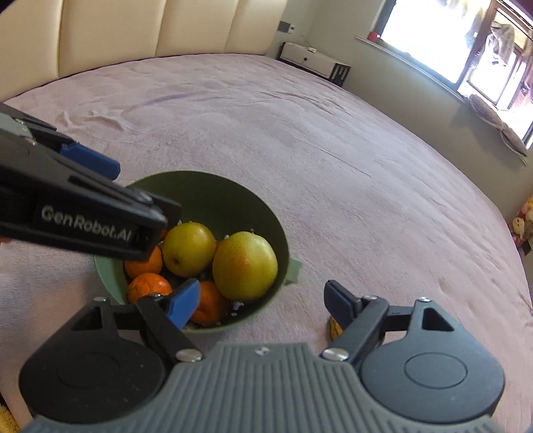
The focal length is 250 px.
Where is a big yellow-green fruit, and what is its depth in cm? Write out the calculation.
Location: (245, 263)
Opposite edges: (245, 231), (245, 301)
Apparent span = 301 - 231 = 70 px
True span ~ 6.8 cm
Distance = focal length * true span / apparent span = 250 * 6.8 / 70 = 24.3 cm
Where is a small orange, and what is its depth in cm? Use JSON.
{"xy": [145, 284], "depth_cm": 21.8}
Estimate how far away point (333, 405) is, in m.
0.04
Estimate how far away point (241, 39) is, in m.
1.22
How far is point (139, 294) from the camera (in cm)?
21.0
